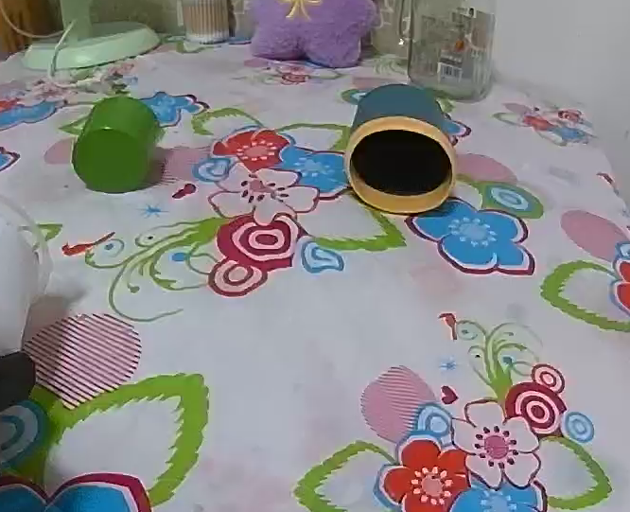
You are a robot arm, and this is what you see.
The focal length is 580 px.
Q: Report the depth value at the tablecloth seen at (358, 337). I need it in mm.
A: 260 mm
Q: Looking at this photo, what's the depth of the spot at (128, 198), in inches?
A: 14 in
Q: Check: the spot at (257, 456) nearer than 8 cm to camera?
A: no
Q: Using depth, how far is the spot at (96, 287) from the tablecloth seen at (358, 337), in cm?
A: 13 cm
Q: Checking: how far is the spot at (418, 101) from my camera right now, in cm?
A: 37 cm
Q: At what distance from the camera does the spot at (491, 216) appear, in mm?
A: 366 mm
